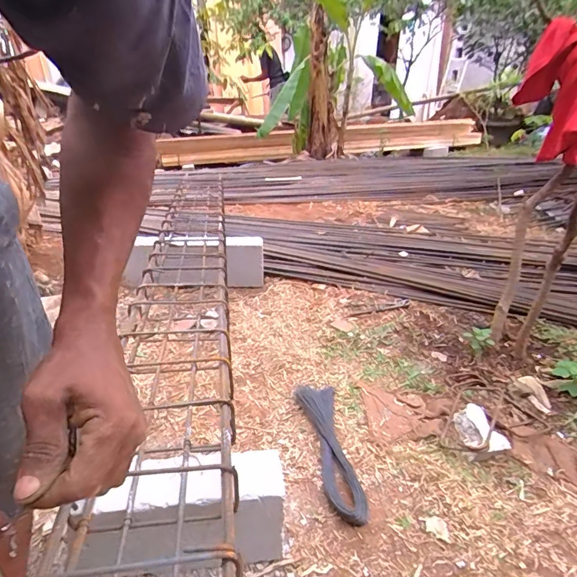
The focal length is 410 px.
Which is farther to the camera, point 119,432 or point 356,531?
point 356,531

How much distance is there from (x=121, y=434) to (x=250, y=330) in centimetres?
123.3

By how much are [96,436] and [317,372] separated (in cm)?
105.9

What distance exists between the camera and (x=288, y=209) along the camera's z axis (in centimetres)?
268.8

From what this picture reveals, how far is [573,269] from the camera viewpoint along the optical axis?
195.0 cm

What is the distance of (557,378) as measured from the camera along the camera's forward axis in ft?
3.89

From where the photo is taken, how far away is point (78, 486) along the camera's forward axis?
0.22 m

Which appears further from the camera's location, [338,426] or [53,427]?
[338,426]

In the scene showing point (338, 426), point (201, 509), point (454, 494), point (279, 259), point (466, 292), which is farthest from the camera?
point (279, 259)

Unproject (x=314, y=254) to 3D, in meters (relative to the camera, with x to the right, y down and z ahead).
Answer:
(0.124, -0.154, 2.007)

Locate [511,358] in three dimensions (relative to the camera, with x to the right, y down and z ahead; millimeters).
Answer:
(707, 229, 1325)

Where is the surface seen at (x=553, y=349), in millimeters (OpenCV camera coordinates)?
(880, 209, 1400)

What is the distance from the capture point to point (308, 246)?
211.0cm

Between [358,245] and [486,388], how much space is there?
103.3 centimetres

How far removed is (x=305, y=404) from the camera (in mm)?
1097

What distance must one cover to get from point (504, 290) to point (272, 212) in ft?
4.88

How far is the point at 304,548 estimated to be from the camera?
75.4cm

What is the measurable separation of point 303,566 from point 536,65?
4.464 ft

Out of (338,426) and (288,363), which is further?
(288,363)

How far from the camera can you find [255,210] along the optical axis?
2.61 m

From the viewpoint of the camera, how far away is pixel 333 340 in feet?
4.66

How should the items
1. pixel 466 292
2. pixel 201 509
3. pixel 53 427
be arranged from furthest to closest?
pixel 466 292 → pixel 201 509 → pixel 53 427

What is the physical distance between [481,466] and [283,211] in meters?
2.00
